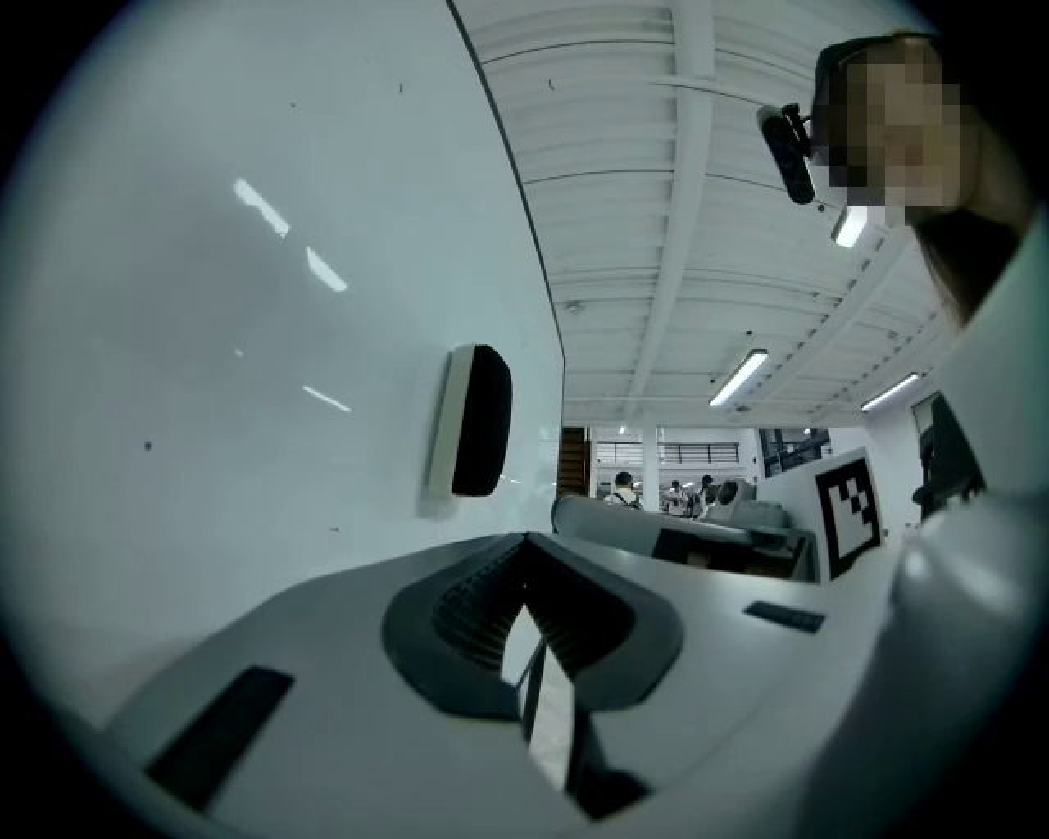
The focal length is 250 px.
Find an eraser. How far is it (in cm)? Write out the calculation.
Position in the image: (472, 418)
Opposite edges: (461, 497), (486, 345)
Apparent size = sqrt((486 - 461)^2 + (497 - 345)^2) = 154 px
True size ≈ 11.3 cm
Depth = focal length * true size / apparent size = 250 * 11.3 / 154 = 18.3 cm
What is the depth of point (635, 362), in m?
2.50
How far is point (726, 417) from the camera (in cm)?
295.6
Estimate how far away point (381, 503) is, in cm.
12.5
